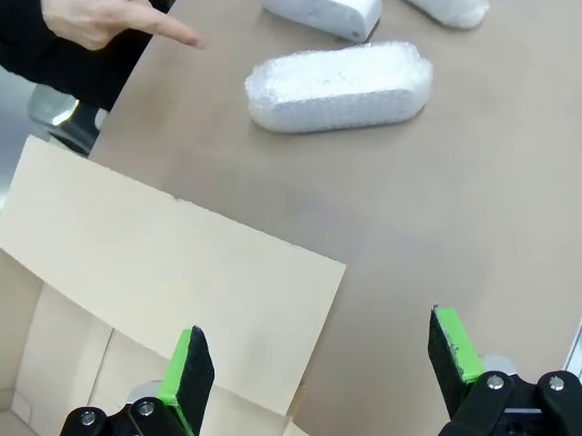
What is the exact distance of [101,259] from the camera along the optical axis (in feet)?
1.02

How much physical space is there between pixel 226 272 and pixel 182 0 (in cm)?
40.0

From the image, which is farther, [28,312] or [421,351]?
[28,312]

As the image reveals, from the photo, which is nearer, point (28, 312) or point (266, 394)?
point (266, 394)

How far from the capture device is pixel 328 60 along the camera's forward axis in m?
0.35

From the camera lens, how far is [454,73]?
15.91 inches

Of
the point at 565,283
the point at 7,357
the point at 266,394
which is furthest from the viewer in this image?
the point at 7,357

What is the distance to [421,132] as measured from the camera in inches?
15.75

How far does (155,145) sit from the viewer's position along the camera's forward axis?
448 mm

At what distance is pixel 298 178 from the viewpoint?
1.357ft

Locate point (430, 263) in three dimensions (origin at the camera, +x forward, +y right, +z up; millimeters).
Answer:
(378, 136, -45)

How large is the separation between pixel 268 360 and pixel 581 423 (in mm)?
232

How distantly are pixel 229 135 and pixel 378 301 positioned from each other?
0.23m

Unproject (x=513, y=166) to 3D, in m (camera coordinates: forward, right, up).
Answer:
(0.378, 0.233, 0.054)

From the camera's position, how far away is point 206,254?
0.30 meters

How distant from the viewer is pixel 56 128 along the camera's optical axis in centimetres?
112.1

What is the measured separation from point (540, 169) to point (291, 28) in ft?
1.07

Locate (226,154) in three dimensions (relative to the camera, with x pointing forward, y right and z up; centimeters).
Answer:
(43.1, -7.0, 6.8)

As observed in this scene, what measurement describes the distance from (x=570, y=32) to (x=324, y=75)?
1.130 ft

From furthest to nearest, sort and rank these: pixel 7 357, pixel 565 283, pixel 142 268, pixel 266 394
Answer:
pixel 7 357 → pixel 565 283 → pixel 142 268 → pixel 266 394

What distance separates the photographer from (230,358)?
0.925ft

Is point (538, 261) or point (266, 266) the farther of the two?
point (538, 261)

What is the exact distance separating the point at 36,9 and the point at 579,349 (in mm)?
754
